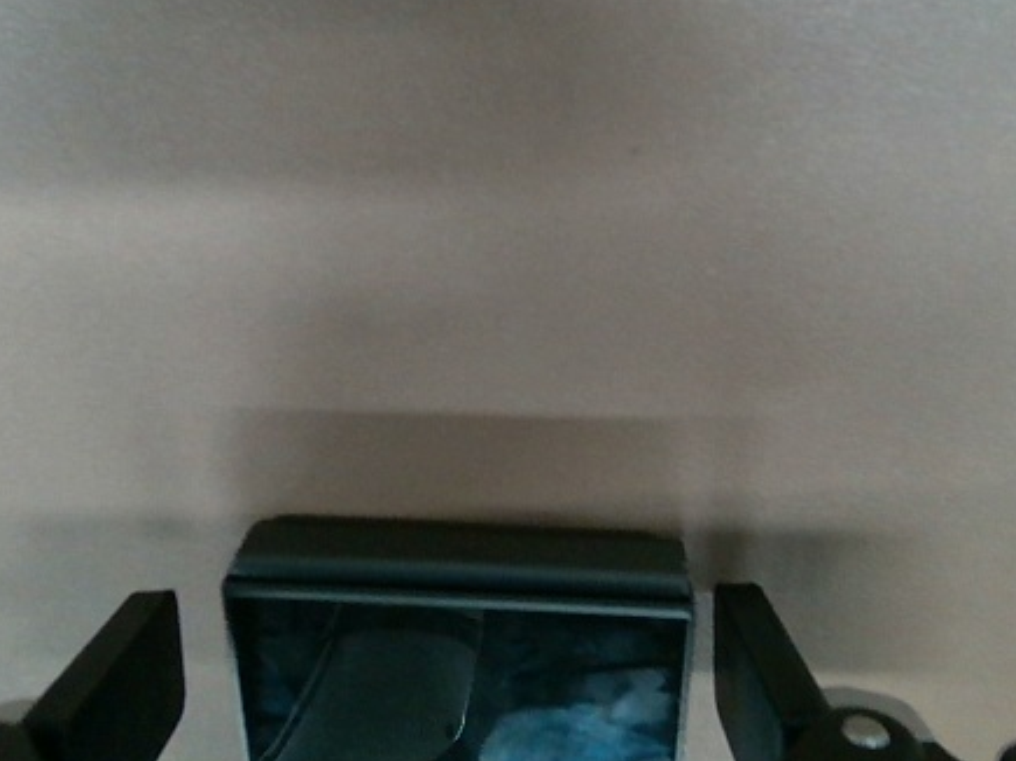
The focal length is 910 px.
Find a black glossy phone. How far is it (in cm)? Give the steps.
Location: (456, 692)
Endpoints: (239, 674), (685, 674)
Size in pixels = 685 - 239 = 446 px
Physical size ≈ 6.9 cm
Depth = focal length * physical size / size in pixels = 910 * 6.9 / 446 = 14.1 cm
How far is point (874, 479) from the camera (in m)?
0.139
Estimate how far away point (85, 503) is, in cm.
15.0
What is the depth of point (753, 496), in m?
0.141
